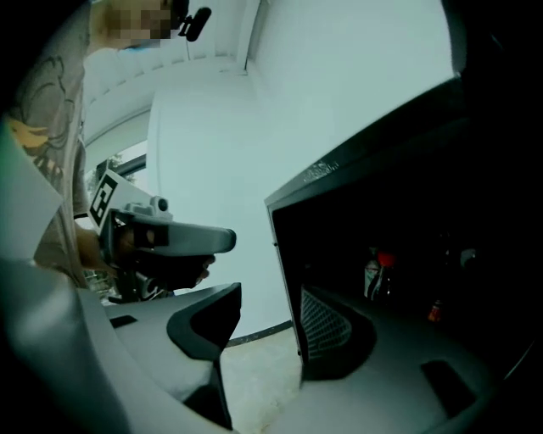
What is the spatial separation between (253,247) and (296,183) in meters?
0.73

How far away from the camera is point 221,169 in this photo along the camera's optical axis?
812mm

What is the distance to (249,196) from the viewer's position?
0.85 metres

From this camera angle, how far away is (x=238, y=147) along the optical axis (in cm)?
83.7

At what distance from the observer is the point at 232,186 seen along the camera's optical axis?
0.82 metres

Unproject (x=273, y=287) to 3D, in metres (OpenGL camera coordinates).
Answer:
(0.010, -0.501, -0.848)

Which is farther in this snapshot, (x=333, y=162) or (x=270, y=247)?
(x=270, y=247)

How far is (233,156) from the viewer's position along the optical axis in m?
0.83

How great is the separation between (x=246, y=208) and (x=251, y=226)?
0.12 meters

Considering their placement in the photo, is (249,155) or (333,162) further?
(249,155)

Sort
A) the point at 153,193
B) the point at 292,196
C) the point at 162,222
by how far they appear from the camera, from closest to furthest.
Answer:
the point at 162,222, the point at 292,196, the point at 153,193

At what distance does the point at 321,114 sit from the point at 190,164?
0.85 metres

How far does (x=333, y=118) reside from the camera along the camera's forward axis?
1.300ft

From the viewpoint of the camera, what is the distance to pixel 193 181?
2.532ft

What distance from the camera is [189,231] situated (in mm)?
104

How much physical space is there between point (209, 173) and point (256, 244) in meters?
0.58

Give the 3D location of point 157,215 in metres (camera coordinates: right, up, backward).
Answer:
(-0.149, 0.003, -0.133)
